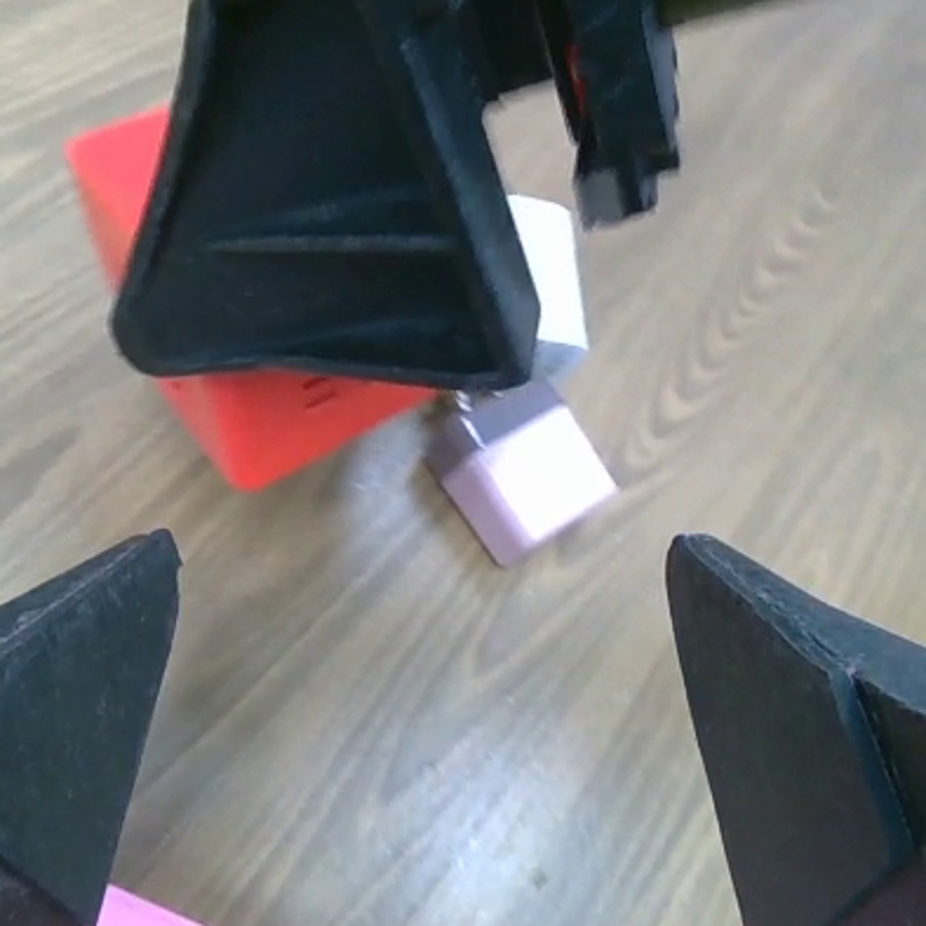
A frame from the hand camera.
Operator: If a flashlight at the plug at (522, 475) were aimed straight at the cube at (252, 414), which way across the photo would its beam point, right or left?
Robot: left
Operator: If a tool sweeps the plug at (522, 475) rightward in the camera image, does the plug at (522, 475) get closer to the cube at (252, 414)?
Robot: no
Operator: Of the plug at (522, 475) and the cube at (252, 414), is the plug at (522, 475) the one that isn't nearer the camera?
Robot: yes
